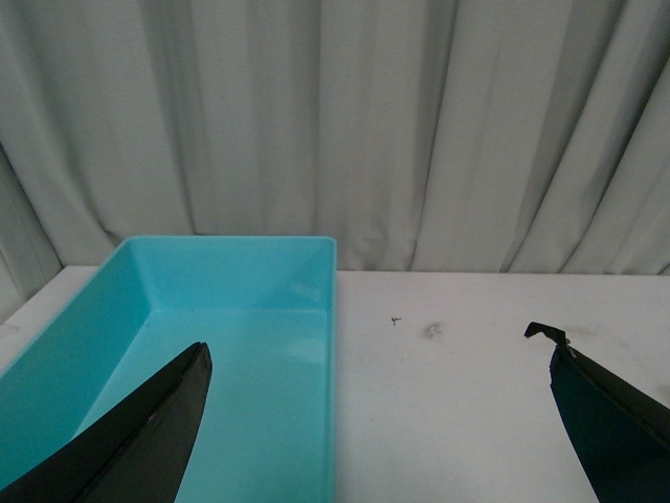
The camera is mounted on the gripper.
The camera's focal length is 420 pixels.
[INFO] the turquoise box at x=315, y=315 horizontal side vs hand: left
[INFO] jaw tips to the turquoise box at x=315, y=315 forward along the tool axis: 33.6 cm
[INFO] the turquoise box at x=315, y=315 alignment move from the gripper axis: left: 3.2 cm; down: 25.3 cm
